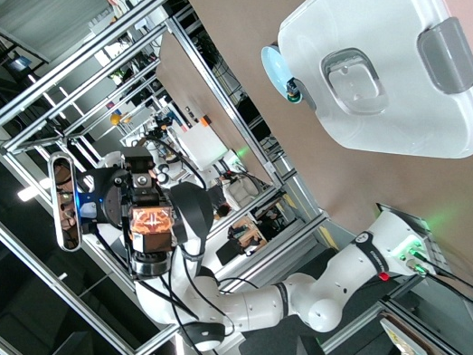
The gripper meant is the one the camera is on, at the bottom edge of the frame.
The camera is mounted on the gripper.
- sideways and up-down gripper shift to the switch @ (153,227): 7 centimetres to the left / 2 centimetres up
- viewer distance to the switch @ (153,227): 41 centimetres
